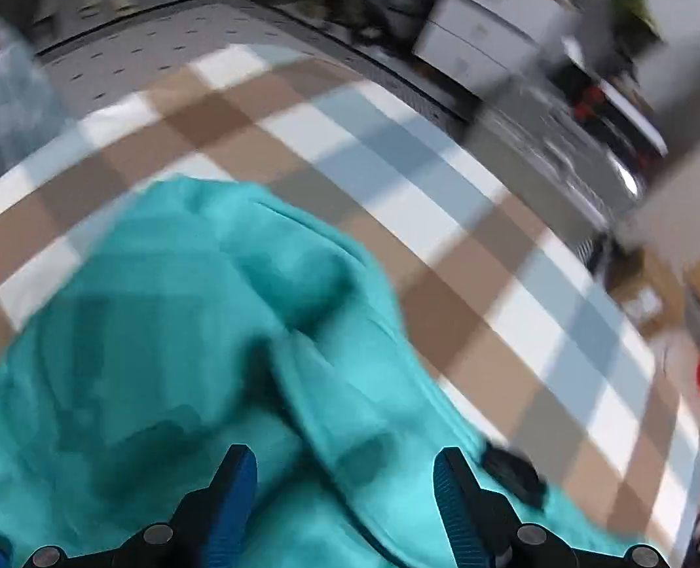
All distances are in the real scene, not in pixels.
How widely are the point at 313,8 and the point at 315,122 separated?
1478 mm

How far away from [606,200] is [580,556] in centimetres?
103.0

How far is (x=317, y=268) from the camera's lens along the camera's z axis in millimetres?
201

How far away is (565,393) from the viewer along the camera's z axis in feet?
0.868

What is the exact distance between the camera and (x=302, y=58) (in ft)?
1.156

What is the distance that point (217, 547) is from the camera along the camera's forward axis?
0.067 meters

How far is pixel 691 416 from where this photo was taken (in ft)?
1.002

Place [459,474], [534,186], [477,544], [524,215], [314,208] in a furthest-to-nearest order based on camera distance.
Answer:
[534,186] → [524,215] → [314,208] → [459,474] → [477,544]

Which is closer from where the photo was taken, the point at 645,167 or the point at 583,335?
the point at 583,335

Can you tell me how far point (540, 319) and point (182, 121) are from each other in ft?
1.024

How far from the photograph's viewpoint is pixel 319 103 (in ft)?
1.062

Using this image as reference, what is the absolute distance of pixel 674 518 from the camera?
241mm

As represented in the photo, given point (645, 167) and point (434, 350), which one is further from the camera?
point (645, 167)

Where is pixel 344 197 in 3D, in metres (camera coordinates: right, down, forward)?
(-0.004, -0.060, 0.275)

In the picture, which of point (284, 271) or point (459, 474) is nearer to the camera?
point (459, 474)

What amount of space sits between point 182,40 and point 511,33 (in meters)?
1.014

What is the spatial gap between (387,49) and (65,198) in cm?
138.5

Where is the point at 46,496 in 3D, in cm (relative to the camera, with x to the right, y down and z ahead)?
(-14.1, 9.0, 12.6)

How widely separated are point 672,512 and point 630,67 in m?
1.339

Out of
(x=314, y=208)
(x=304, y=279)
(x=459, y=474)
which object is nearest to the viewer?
(x=459, y=474)

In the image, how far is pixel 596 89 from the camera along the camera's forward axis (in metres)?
0.744

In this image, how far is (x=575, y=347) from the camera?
0.952ft

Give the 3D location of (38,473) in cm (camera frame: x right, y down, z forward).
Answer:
(-14.6, 8.0, 13.0)
